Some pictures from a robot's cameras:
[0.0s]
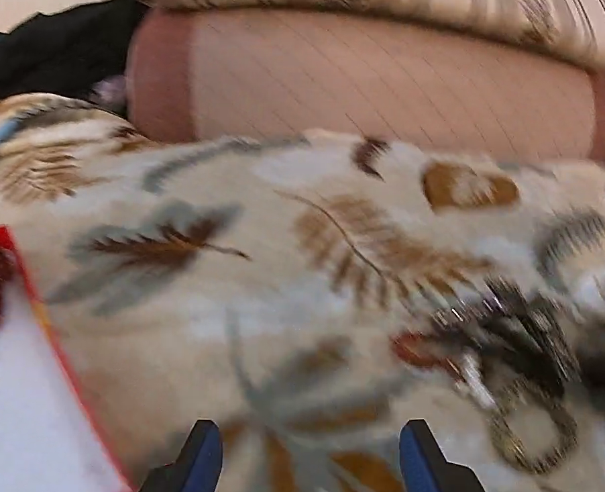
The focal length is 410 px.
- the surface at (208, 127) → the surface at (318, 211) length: 26cm
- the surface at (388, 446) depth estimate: 19cm
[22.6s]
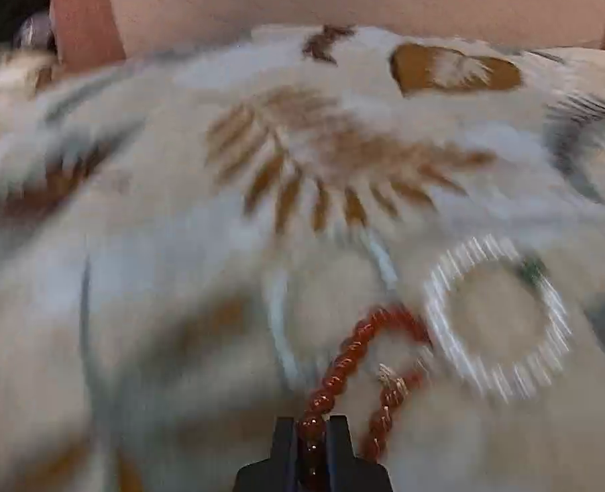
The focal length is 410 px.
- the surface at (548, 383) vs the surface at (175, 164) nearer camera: the surface at (548, 383)
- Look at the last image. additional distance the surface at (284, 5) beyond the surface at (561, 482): 31cm
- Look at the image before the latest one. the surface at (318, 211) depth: 36cm
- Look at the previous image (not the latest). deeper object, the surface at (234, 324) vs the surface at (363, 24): the surface at (363, 24)
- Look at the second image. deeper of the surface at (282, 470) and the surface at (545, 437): the surface at (545, 437)
